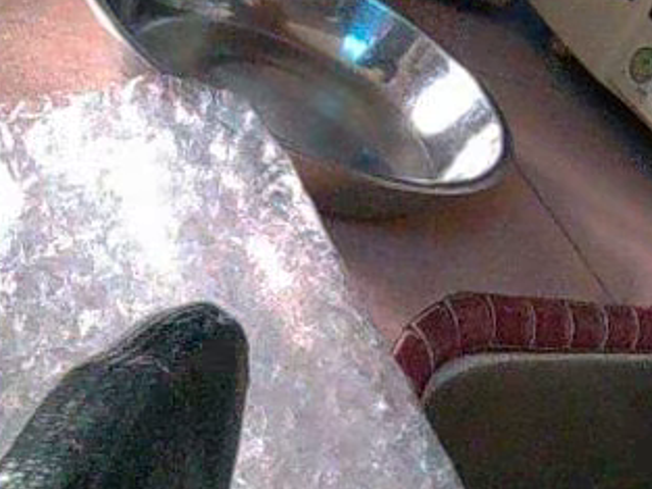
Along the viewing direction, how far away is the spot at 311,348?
Its depth is about 17.8 centimetres.

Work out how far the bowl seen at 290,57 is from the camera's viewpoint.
It's about 34.9 centimetres away.

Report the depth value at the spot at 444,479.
Approximately 15.9 centimetres.

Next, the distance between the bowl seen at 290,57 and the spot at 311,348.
About 19.7 centimetres.

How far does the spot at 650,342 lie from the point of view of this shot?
32.4 centimetres, roughly.

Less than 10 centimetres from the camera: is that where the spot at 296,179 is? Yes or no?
No.

